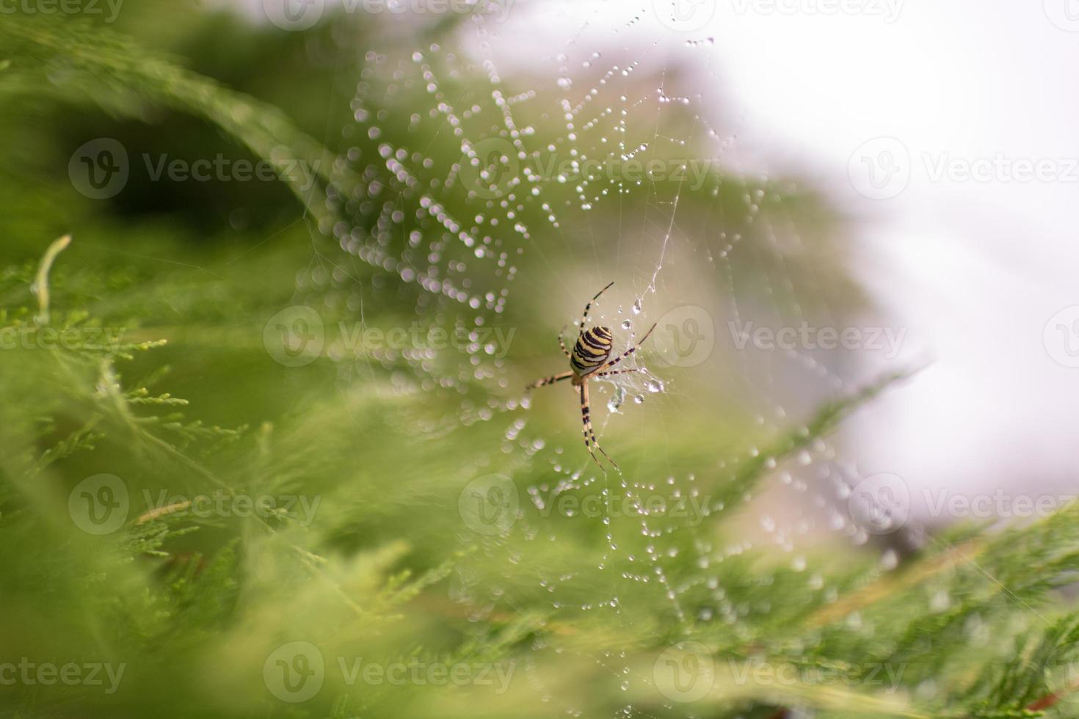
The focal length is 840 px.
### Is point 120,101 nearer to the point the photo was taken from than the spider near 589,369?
Yes.

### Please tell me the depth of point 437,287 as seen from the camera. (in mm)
Point 437,287 sits about 190 mm away.

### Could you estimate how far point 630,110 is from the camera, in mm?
I'd say 162 mm.

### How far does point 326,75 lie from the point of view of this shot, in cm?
Maybe 14.8 cm.

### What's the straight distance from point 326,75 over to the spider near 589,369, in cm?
9.3 cm or so.

